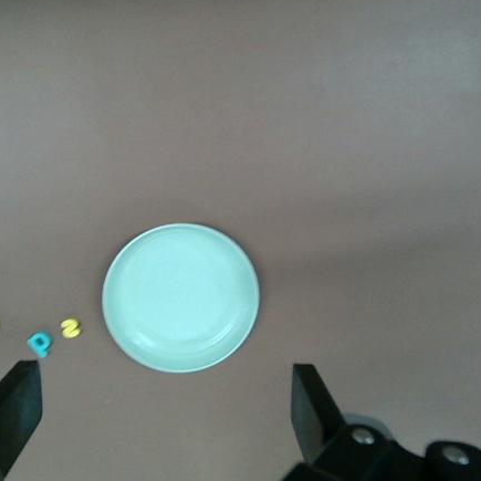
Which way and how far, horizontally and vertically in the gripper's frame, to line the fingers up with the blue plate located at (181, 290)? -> left: 0.7 centimetres / down: 8.4 centimetres
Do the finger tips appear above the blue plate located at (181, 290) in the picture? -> no
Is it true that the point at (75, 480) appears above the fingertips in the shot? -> no
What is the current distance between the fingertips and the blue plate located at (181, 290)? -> 40.7 centimetres
